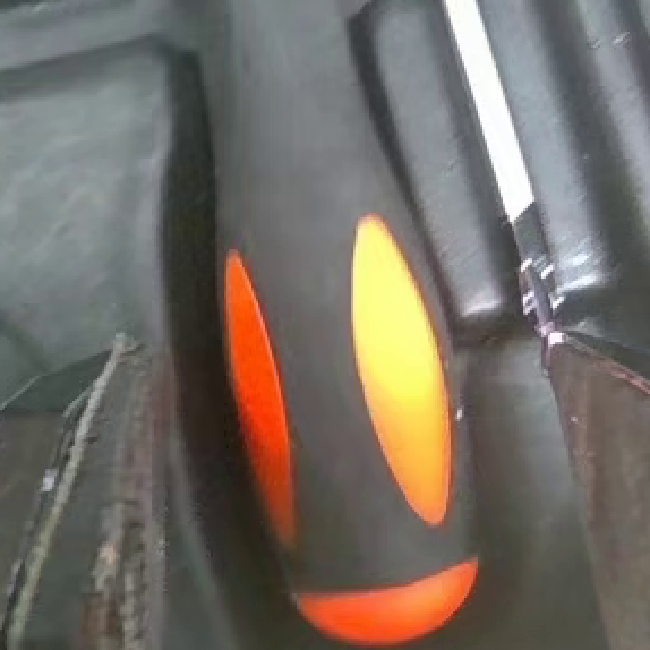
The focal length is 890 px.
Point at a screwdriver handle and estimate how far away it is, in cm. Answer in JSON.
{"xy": [329, 381], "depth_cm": 9.6}
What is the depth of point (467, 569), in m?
0.098
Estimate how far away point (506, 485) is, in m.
0.107
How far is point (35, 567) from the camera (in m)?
0.060
